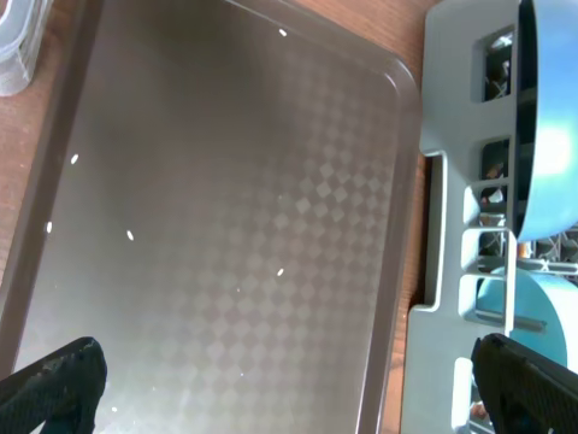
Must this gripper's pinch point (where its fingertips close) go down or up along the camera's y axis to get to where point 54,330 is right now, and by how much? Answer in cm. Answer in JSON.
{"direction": "down", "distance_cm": 3.9}

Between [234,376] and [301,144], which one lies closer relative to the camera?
[234,376]

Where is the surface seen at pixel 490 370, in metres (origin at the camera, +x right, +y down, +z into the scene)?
(0.046, 0.035, 0.088)

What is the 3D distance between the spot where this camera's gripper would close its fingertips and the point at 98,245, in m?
0.209

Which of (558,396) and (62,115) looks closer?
(558,396)

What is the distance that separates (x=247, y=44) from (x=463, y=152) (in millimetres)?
207

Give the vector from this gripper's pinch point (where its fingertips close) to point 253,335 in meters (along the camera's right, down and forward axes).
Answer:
(-0.027, 0.059, 0.211)

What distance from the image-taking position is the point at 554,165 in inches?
10.34

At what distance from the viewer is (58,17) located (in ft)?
0.839

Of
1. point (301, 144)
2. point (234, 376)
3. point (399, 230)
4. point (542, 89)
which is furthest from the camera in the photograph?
point (399, 230)

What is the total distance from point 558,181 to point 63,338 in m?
0.347

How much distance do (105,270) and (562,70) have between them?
1.083 feet

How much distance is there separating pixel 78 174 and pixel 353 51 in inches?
10.04

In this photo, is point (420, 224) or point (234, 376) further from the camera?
point (420, 224)

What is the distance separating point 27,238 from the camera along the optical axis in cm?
24.2

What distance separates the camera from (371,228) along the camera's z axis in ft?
1.182

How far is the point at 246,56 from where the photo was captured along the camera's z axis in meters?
0.313

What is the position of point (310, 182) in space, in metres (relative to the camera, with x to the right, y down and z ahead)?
(0.018, -0.029, 0.334)

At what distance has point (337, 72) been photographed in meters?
0.352

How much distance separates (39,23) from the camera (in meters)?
0.234

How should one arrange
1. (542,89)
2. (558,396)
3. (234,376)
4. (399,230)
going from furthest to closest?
(399,230) > (234,376) > (542,89) > (558,396)

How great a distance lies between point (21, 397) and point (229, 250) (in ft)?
0.764

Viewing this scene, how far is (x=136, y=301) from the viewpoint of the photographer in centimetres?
27.0

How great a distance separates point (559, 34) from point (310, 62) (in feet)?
0.598

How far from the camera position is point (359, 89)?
0.362 m

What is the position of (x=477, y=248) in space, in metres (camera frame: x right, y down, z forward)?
(0.157, 0.027, 0.324)

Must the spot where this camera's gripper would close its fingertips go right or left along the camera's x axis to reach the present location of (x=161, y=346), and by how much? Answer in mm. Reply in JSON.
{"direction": "left", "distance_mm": 89}
